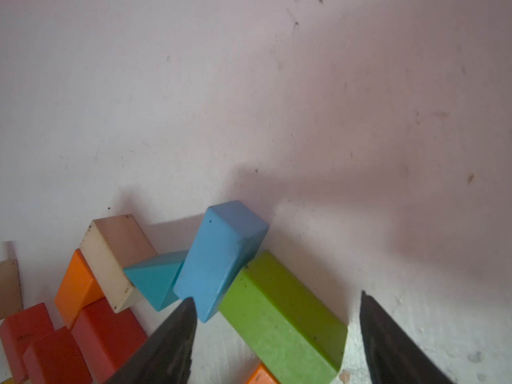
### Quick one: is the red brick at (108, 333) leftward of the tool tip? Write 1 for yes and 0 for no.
1

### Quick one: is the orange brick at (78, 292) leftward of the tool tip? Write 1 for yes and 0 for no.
1

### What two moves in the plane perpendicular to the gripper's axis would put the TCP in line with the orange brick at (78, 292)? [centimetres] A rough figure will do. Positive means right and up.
[-16, -7]

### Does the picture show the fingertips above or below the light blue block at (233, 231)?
below

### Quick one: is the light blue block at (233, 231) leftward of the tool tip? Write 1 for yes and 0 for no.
1

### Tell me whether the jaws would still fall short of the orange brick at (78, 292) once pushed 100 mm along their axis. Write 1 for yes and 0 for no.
0

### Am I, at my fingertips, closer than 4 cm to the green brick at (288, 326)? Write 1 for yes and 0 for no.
1

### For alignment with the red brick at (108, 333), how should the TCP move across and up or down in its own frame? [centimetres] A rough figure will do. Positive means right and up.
[-14, -10]

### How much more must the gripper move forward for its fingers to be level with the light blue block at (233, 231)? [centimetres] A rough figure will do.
3

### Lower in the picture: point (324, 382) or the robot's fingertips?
point (324, 382)

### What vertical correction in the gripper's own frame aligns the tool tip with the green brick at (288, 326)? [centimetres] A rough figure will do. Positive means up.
-2

